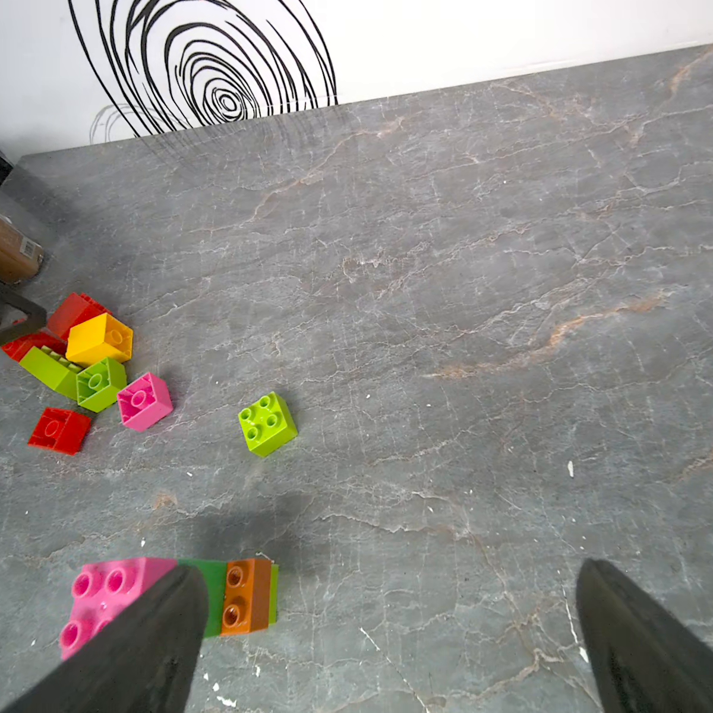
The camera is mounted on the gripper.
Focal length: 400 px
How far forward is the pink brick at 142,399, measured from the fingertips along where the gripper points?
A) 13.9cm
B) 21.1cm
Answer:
B
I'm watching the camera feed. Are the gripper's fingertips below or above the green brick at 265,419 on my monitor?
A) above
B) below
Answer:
B
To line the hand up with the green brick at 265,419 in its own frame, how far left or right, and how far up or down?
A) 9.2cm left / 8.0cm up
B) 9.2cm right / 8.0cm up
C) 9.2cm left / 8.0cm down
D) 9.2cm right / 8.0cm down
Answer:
C
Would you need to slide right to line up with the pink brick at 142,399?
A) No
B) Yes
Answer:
A
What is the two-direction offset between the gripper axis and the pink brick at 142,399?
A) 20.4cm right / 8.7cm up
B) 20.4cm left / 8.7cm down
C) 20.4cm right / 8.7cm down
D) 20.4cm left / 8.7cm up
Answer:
B
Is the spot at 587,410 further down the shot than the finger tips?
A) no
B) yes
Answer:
A
